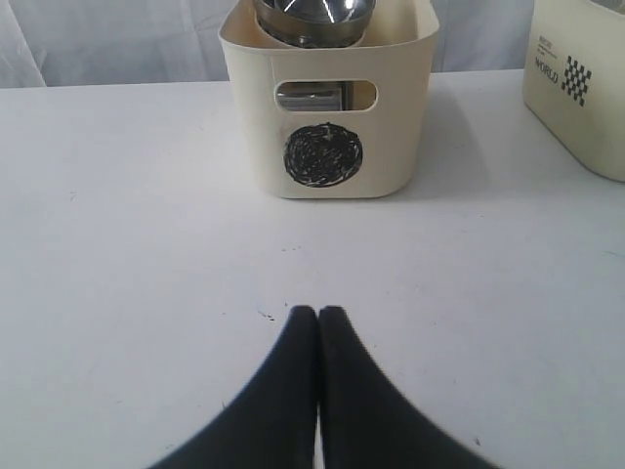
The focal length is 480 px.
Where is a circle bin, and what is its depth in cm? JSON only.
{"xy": [337, 149], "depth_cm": 40.4}
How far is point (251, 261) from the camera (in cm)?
37.8
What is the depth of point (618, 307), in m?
0.326
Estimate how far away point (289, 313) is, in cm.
33.0
